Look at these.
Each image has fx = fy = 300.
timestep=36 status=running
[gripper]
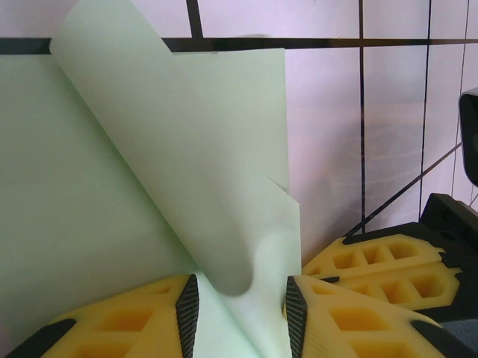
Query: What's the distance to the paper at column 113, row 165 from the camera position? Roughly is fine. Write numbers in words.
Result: seventy-five millimetres
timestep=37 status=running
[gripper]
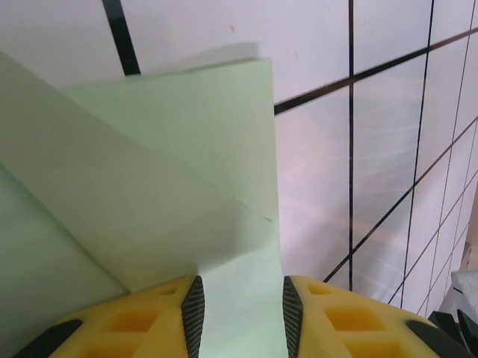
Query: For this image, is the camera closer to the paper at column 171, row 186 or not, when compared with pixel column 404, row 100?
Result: yep
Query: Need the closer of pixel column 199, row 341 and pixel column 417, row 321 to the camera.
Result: pixel column 417, row 321
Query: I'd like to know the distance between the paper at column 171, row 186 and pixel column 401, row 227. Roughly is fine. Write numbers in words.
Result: two hundred fourteen millimetres
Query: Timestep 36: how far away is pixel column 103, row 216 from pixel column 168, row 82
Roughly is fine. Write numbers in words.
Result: thirty-nine millimetres
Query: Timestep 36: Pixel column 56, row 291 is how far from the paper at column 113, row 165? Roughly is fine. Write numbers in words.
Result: thirty-three millimetres
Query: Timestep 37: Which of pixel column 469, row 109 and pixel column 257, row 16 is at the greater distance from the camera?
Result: pixel column 469, row 109
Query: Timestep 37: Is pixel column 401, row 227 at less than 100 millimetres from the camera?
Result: nope
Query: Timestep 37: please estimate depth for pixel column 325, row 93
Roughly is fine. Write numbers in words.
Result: one hundred twenty-one millimetres
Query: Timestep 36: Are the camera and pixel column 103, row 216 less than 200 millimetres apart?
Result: yep
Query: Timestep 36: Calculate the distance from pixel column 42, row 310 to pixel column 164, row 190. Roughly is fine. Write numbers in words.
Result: forty millimetres
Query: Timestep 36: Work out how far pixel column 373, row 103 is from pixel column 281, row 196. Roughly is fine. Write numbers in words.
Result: eighty-nine millimetres
